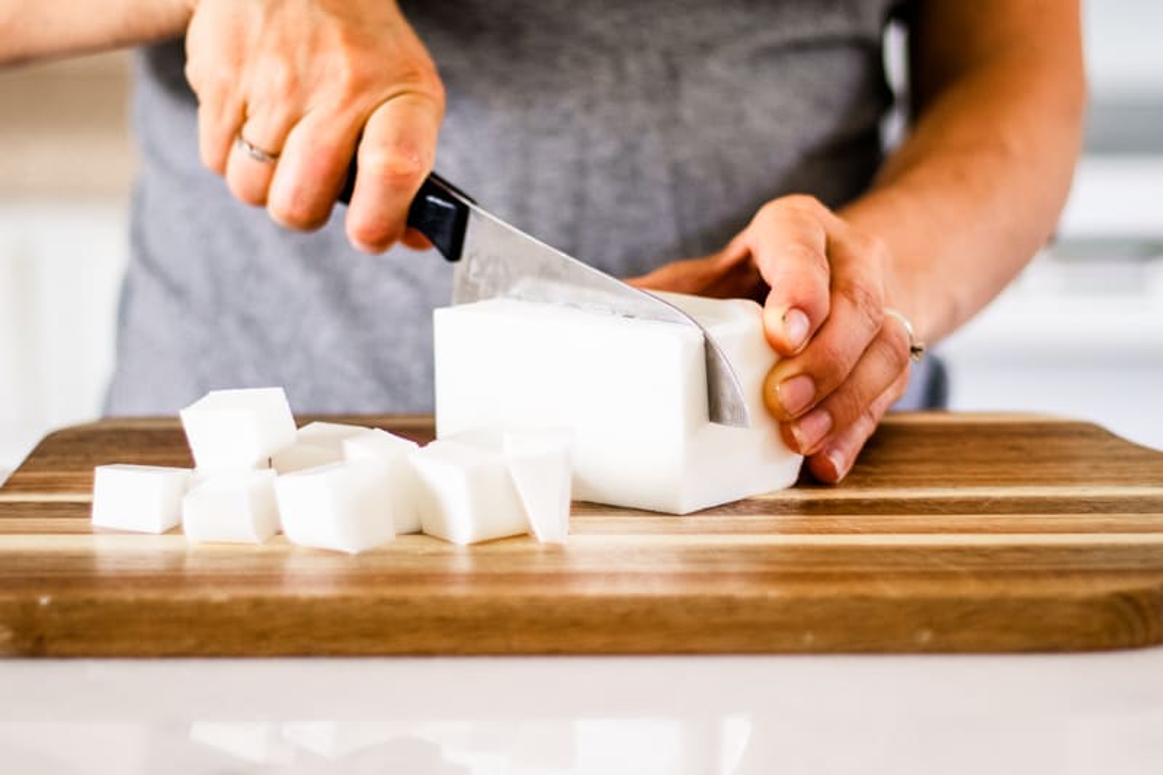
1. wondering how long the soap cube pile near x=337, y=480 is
Roughly 14.2 centimetres at its longest.
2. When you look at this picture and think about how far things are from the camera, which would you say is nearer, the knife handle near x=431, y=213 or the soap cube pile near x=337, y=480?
The soap cube pile is nearer the lens.
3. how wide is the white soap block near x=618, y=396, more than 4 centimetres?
Yes
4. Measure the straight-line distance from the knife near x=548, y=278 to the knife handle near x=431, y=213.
About 4.9 centimetres apart.
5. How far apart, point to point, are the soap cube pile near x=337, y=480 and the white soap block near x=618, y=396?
approx 10.6 centimetres
